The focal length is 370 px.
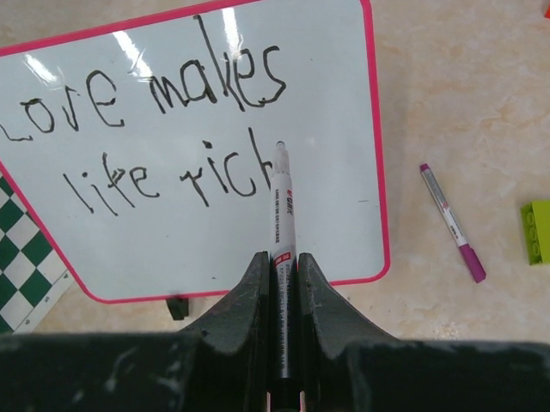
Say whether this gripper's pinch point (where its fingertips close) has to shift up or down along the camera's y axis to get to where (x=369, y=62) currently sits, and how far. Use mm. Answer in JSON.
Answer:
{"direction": "up", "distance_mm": 125}

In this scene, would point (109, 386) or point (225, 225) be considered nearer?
point (109, 386)

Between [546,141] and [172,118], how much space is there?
0.398 meters

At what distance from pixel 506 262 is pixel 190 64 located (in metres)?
0.363

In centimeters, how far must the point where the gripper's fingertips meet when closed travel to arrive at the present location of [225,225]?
22.3

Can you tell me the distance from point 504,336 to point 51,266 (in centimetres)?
54.8

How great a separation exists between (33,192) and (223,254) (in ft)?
0.627

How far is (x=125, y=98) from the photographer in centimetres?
30.7

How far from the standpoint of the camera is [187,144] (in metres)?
0.323

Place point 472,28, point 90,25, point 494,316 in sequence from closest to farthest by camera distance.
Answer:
point 494,316 < point 472,28 < point 90,25

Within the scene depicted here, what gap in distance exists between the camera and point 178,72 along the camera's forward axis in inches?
11.40

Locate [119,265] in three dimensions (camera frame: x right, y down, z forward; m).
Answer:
(-0.169, 0.065, 0.414)

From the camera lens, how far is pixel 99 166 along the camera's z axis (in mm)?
346

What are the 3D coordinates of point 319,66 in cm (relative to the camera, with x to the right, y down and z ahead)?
(3.3, -10.2, 27.1)

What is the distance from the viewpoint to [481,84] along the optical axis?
428mm

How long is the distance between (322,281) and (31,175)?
35.4 centimetres

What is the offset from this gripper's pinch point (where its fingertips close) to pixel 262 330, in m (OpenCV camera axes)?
(-0.008, 0.003, -0.074)

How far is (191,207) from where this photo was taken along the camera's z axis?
1.176 feet

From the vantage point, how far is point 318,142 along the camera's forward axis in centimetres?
30.5

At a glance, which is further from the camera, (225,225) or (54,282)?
(54,282)

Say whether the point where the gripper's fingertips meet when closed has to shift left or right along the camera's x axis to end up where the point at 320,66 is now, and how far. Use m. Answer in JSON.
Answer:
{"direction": "right", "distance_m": 0.028}

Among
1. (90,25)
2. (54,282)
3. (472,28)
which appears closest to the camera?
(472,28)

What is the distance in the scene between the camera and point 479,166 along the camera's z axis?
0.406 meters

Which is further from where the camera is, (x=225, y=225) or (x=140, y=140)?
(x=225, y=225)

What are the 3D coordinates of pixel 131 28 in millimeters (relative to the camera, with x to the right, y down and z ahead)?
(-104, -129, 276)

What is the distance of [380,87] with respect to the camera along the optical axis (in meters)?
0.457

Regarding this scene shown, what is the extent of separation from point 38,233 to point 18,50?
0.979ft
